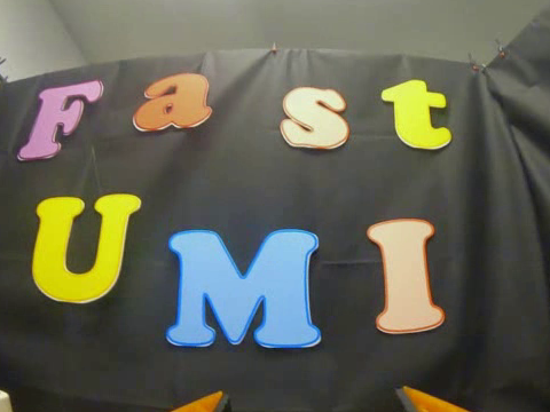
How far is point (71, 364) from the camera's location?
72.9 centimetres

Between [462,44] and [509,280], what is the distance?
2350 millimetres

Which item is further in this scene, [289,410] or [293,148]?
[293,148]

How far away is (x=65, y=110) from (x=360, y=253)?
1083 mm

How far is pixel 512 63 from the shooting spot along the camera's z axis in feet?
3.124

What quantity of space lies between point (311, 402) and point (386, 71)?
3.757 feet

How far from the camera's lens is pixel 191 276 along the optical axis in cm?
81.4

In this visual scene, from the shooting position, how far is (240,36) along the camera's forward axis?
8.367ft

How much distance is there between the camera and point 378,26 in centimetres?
231.1

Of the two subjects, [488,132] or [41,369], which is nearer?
[41,369]

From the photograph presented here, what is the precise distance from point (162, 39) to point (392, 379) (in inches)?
115.25

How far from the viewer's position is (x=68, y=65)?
2.490m

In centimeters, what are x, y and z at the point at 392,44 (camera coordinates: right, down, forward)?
(84.4, -140.9, 243.3)

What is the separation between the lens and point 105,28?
2397 mm

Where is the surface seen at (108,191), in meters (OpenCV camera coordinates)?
(-0.455, -0.053, 0.934)

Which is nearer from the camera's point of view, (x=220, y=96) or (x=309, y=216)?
(x=309, y=216)

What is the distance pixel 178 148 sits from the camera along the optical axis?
988 millimetres

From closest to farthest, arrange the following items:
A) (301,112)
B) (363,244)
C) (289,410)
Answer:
1. (289,410)
2. (363,244)
3. (301,112)

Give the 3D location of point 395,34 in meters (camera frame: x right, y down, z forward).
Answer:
(0.848, -1.458, 2.347)

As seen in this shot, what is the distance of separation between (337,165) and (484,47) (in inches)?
89.48

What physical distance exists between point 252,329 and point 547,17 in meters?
1.312

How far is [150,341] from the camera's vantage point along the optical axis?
756 mm

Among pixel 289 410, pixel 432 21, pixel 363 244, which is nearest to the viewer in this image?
pixel 289 410
